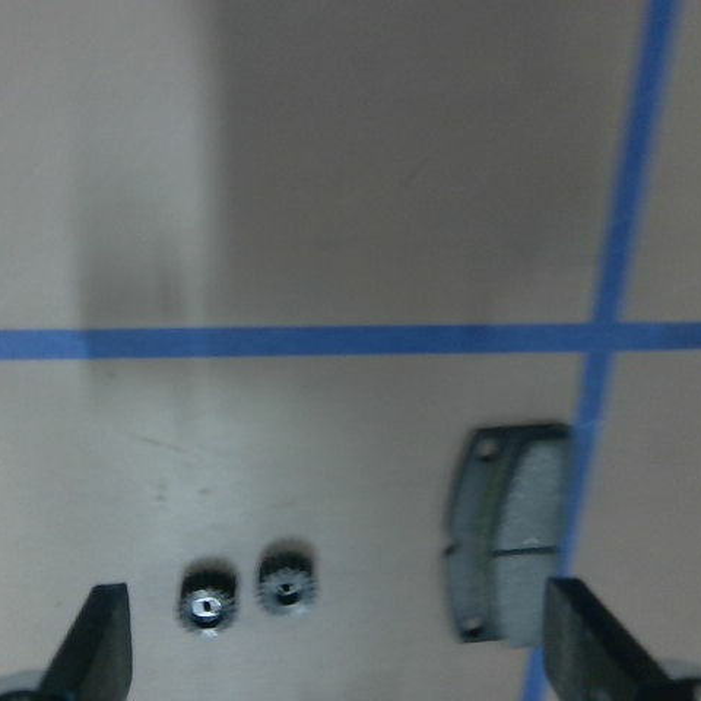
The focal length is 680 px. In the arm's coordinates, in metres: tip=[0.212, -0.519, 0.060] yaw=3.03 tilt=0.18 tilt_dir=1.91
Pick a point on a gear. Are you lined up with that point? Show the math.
Gear: at (286, 590)
Spot straight below the gripper: (299, 458)
Gap right in the image ≈ -0.006 m
Gap up in the image ≈ -0.049 m
Image right, in the arm's axes = (cos(yaw), sin(yaw)) = (cos(3.03), sin(3.03)) = (-0.994, 0.111)
Image up, in the arm's axes = (-sin(yaw), cos(yaw)) = (-0.111, -0.994)
Move = gap right · image right + gap up · image up = -0.006 · (-0.994, 0.111) + (-0.049) · (-0.111, -0.994) = (0.011, 0.048) m
New position = tip + move = (0.212, -0.519) + (0.011, 0.048) = (0.223, -0.471) m
Length of the move = √(0.011² + 0.048²) = 0.049 m
Lined up (within 0.02 m)? 0.049 ≥ 0.02, so no
